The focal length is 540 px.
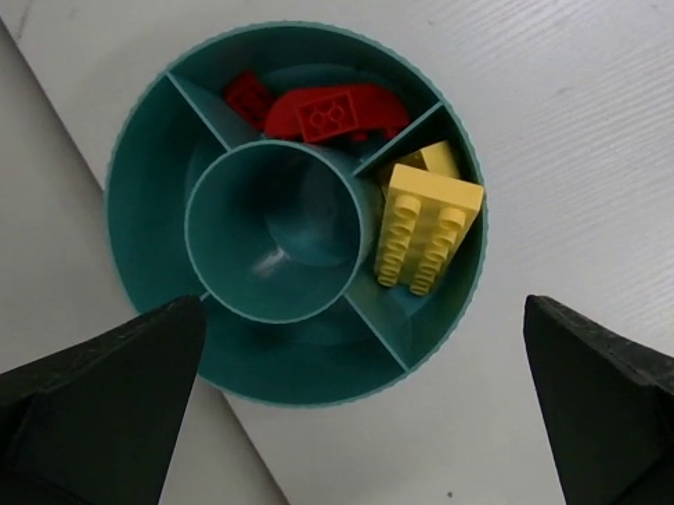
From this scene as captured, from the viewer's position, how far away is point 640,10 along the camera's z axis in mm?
261

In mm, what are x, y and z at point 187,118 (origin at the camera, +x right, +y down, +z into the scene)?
(-66, -60, 247)

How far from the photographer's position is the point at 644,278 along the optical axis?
0.931 feet

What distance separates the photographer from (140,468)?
11.7 centimetres

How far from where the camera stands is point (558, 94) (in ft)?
0.902

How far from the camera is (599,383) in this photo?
95 mm

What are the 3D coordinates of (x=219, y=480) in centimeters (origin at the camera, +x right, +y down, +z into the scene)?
(-7.3, 14.3, 34.4)

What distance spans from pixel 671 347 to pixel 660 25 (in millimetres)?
173

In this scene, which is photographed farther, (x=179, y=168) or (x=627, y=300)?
(x=627, y=300)

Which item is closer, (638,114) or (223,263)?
(223,263)

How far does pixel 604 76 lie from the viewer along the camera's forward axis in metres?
0.270

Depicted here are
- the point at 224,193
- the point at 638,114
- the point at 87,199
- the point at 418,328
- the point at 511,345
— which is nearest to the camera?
the point at 224,193

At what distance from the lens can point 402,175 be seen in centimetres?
18.5

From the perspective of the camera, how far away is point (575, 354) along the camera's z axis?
107 mm

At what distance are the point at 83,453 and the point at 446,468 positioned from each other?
267 millimetres

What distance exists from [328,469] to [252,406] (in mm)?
61

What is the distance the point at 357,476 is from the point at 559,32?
0.278 m

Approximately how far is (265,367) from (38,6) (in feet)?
0.780

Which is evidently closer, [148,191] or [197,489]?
[148,191]

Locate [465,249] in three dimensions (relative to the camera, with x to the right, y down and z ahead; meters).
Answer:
(0.055, -0.001, 0.226)

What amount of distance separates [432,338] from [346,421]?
12.9 centimetres

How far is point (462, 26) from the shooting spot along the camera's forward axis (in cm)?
27.7

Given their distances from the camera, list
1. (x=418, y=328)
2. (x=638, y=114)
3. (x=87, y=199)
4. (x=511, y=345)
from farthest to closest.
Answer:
(x=87, y=199) > (x=511, y=345) > (x=638, y=114) > (x=418, y=328)
